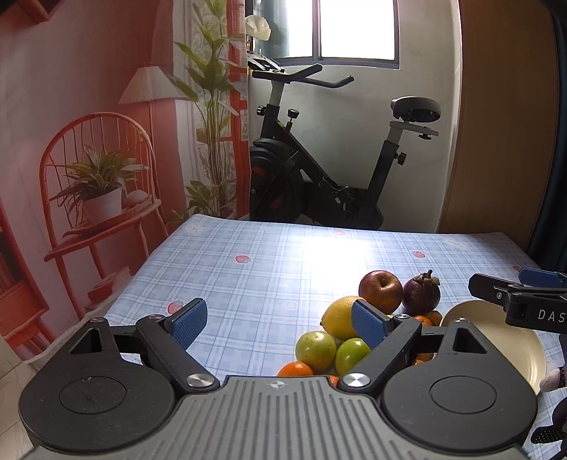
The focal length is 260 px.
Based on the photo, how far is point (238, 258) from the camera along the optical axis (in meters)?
0.483

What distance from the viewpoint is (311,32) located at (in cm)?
123.8

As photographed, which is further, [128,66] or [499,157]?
[128,66]

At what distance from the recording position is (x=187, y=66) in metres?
0.760

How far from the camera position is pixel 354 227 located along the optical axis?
3.814 feet

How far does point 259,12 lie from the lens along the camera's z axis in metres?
1.300

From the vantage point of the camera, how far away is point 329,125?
1.308m

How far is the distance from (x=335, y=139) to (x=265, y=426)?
1430 mm

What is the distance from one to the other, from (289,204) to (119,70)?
969 millimetres

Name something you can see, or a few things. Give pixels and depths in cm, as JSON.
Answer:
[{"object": "table", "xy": [269, 269], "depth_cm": 45.4}]

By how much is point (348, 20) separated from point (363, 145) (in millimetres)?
804

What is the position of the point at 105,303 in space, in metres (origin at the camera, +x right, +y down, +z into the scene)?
(-0.603, 0.229, 0.741)

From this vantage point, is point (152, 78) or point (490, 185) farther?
point (152, 78)

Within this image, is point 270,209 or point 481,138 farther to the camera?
point 270,209

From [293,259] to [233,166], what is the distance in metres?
0.768

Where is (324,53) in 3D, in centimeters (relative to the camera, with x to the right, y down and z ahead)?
(26.5, -109.7, 127.4)

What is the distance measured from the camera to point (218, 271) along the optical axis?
447 mm

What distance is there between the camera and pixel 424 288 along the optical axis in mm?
318
